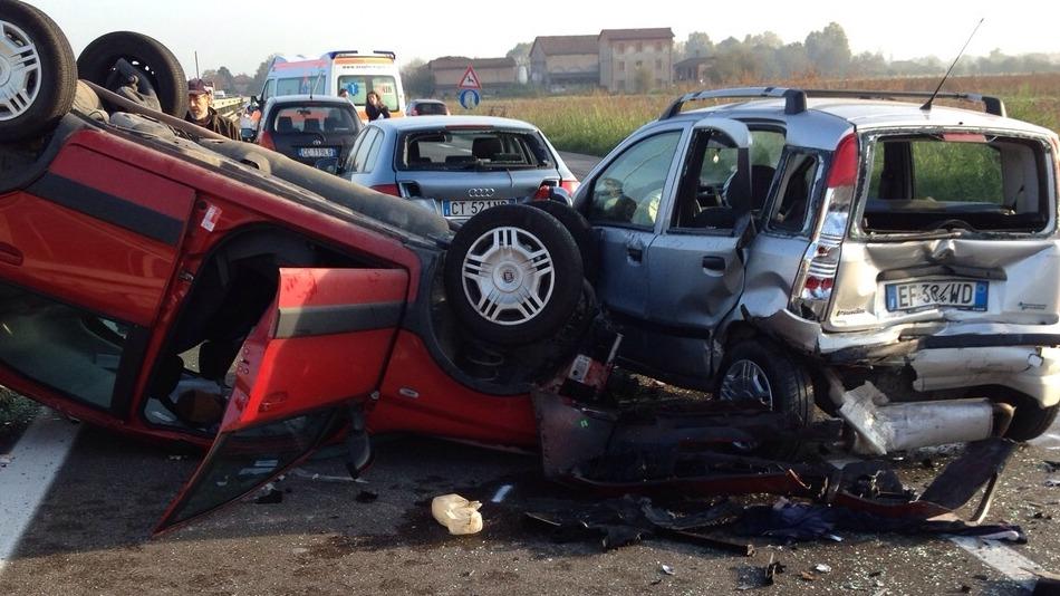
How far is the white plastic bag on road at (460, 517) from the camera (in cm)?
479.3
